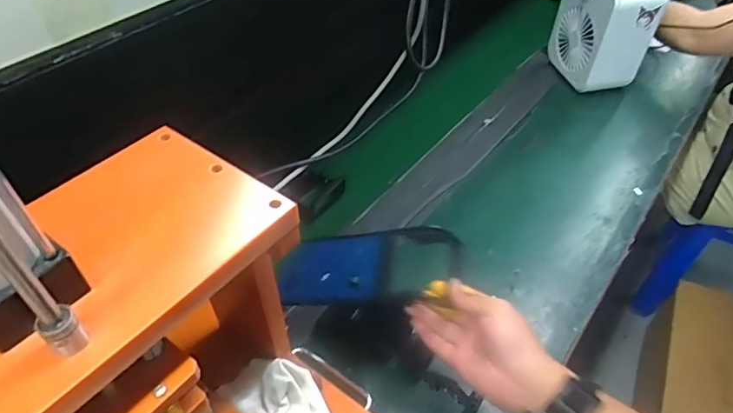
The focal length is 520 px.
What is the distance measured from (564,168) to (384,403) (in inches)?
21.63

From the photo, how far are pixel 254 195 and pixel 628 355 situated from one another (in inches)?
61.55

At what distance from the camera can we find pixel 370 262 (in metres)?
0.546

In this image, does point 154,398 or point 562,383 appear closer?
point 154,398

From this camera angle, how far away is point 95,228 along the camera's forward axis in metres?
0.290

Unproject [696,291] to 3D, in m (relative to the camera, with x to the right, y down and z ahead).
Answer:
(0.893, 0.231, 1.369)

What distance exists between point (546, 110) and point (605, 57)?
6.31 inches

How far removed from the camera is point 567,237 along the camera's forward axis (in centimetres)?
78.3

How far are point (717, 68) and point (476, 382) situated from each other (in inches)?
48.42

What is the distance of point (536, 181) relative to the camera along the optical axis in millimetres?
876

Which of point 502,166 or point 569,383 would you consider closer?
point 569,383

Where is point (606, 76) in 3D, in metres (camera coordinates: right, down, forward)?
(0.493, -0.266, 1.054)

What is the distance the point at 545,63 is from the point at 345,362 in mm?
875

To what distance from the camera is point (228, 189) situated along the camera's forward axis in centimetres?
31.2

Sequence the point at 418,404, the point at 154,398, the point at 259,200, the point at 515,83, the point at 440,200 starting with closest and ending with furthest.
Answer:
the point at 154,398
the point at 259,200
the point at 418,404
the point at 440,200
the point at 515,83

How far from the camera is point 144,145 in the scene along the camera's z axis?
0.340 meters

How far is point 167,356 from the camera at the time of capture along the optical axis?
29.4 cm

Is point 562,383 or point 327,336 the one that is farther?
point 327,336

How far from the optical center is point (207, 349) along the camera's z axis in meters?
0.498

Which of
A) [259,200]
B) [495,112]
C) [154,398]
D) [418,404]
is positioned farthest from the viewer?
[495,112]

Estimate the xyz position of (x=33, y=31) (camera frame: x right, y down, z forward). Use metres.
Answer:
(-0.204, -0.107, 0.331)

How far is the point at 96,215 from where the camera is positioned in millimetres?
297

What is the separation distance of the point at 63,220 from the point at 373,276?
0.312 m
